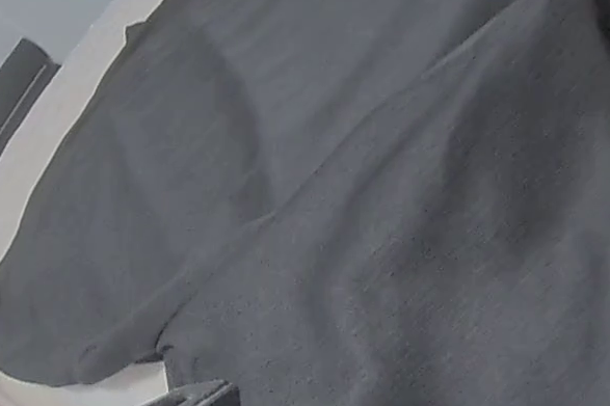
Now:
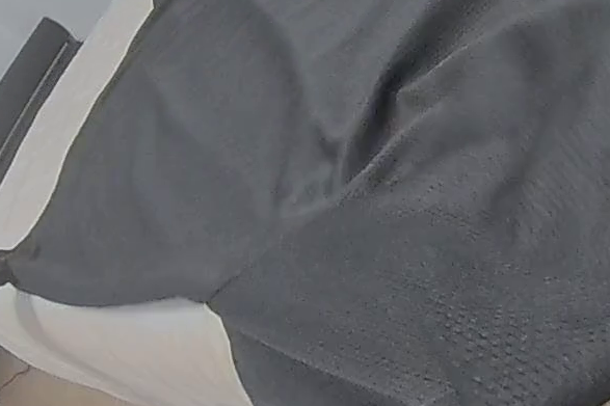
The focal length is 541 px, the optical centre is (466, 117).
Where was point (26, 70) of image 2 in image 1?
[3, 90]
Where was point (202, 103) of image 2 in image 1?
[164, 168]
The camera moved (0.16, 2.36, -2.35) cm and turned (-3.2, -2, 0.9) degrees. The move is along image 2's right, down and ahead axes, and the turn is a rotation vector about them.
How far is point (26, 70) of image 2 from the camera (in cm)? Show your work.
In image 1: (3, 90)
Lens distortion: too large to triangulate
Estimated depth: about 195.8 cm
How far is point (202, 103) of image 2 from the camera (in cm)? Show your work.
In image 1: (164, 168)
Lens distortion: too large to triangulate
Estimated depth: about 30.6 cm
